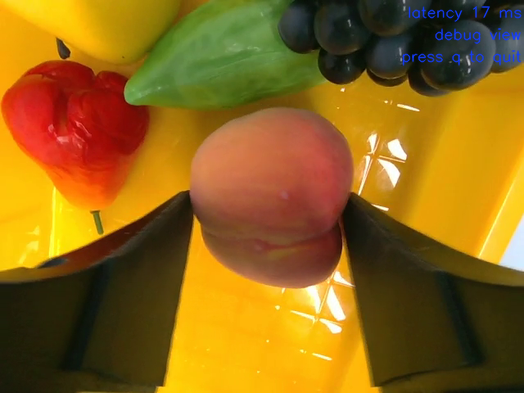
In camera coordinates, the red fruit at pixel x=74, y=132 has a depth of 14 cm.
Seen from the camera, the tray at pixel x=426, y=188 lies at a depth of 18 cm.
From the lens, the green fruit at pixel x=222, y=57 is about 13 cm away.
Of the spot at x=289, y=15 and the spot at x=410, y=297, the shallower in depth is the spot at x=410, y=297.
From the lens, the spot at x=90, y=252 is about 8 cm away.
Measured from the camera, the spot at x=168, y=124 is 19 cm away.
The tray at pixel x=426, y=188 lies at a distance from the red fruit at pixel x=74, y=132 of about 18 cm.
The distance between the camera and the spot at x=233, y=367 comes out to 23 cm.
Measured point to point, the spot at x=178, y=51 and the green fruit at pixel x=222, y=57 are 2 cm apart.
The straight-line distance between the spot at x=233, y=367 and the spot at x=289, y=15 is 23 cm.
